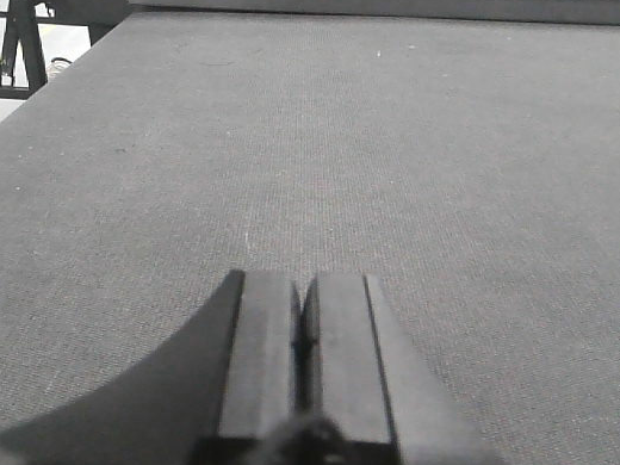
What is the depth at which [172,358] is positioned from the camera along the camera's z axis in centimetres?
8.6

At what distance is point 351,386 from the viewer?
0.274ft

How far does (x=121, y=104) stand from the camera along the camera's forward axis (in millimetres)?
556

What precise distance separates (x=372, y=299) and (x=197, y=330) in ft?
0.104

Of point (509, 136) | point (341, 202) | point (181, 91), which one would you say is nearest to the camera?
point (341, 202)

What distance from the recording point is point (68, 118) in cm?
51.9

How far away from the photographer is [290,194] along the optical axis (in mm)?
411

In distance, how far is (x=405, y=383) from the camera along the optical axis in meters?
0.085

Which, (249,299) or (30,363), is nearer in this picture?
(249,299)

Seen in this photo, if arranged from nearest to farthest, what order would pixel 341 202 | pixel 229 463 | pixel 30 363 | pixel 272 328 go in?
pixel 229 463, pixel 272 328, pixel 30 363, pixel 341 202

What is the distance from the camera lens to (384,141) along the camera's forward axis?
1.653ft

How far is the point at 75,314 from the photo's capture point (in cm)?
29.2

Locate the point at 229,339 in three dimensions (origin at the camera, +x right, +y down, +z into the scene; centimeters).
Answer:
(-1.2, 1.6, 9.0)

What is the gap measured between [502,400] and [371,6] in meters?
0.841

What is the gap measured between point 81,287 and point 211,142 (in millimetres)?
207

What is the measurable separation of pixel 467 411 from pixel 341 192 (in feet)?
0.624

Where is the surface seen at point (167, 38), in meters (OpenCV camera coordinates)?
(-0.192, -0.261, 0.773)

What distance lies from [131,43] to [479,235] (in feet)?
1.849

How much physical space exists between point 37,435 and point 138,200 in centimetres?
34.5

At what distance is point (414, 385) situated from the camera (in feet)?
0.278

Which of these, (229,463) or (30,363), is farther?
(30,363)

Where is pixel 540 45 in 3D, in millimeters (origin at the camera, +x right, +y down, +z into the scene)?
(325, -264, 829)

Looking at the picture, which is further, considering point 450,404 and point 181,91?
point 181,91
